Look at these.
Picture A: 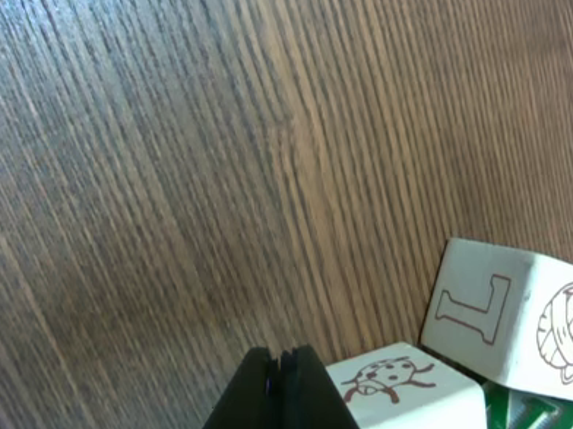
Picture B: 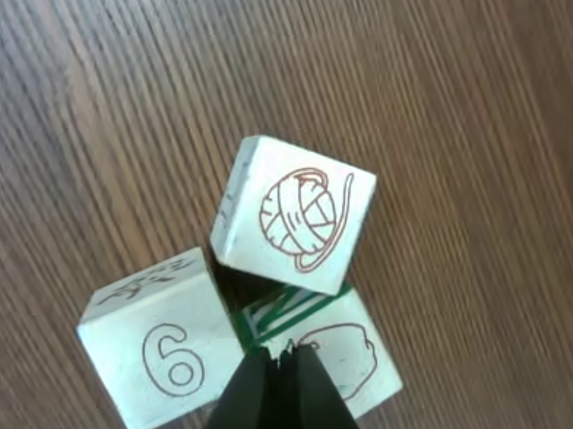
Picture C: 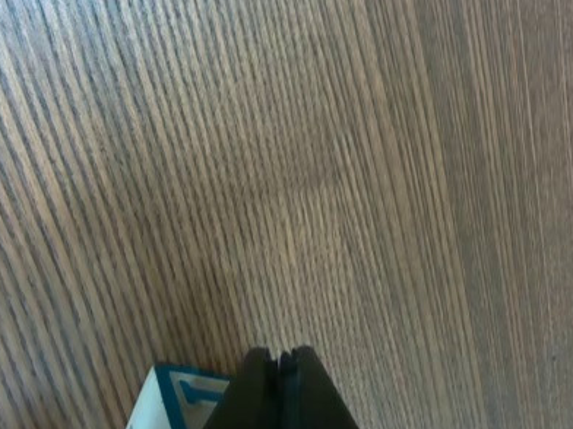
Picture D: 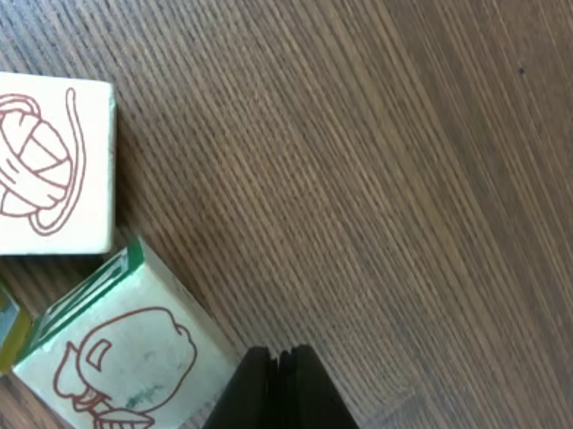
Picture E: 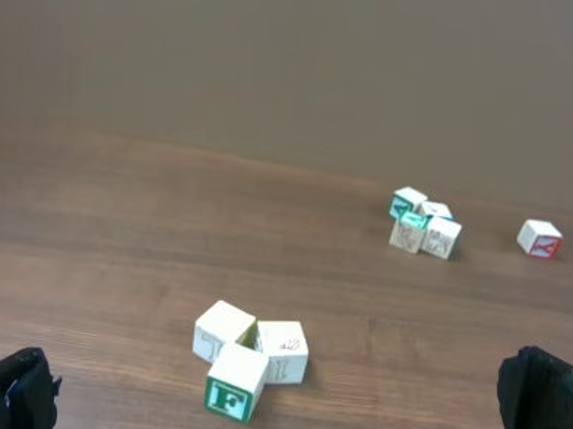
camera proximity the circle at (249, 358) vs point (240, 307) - The circle at (249, 358)
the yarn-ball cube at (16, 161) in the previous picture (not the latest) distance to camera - 8 centimeters
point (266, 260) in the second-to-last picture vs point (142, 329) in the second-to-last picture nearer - Point (142, 329) in the second-to-last picture
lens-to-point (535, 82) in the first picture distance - 14 centimeters
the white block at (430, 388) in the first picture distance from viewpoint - 10 centimeters
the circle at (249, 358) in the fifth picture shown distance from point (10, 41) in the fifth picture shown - 51 centimeters
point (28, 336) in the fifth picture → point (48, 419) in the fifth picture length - 26 centimeters
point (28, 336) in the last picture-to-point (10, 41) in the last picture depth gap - 25 centimeters
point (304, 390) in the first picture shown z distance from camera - 7 centimeters
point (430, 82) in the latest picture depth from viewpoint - 57 centimeters
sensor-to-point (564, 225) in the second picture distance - 16 centimeters
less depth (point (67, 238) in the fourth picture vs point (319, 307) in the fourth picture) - Point (67, 238) in the fourth picture
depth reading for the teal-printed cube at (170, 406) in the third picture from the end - 11 centimeters
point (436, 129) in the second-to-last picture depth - 14 centimeters
